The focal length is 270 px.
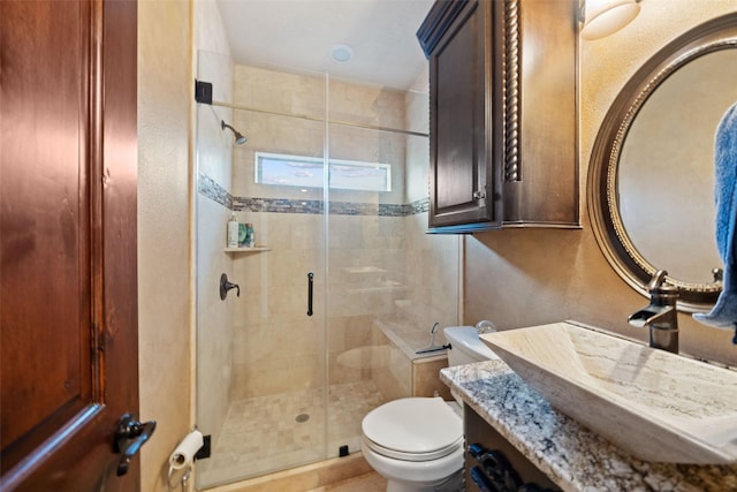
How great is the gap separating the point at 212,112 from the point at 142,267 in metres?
1.21

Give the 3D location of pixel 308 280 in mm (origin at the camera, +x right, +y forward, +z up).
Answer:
(-492, 2207, -281)

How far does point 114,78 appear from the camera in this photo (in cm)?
53

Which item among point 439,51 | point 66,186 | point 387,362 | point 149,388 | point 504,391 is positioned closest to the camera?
point 66,186

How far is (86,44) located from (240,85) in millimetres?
1977

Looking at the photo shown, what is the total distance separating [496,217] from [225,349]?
6.36 feet

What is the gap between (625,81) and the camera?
2.89 ft

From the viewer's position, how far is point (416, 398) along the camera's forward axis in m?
1.56

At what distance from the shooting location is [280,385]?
2.20 metres

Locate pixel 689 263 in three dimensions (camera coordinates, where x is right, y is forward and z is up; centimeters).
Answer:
(88, 74, -5)

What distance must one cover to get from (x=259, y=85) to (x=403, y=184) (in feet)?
4.55

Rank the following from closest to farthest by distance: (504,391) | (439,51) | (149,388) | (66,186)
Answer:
(66,186)
(504,391)
(149,388)
(439,51)

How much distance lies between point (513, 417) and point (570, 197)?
806 mm

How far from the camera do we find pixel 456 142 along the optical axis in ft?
3.92

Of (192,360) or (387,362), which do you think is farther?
(387,362)

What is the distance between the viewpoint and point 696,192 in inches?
29.0

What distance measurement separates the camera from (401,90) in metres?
2.37

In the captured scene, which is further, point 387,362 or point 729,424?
point 387,362

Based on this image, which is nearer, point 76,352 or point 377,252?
point 76,352

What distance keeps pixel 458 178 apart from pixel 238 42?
74.8 inches

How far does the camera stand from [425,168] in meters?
2.15

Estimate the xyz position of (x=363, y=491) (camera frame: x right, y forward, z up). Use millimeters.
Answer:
(-28, 1477, -1337)

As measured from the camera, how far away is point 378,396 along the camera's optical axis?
7.04ft
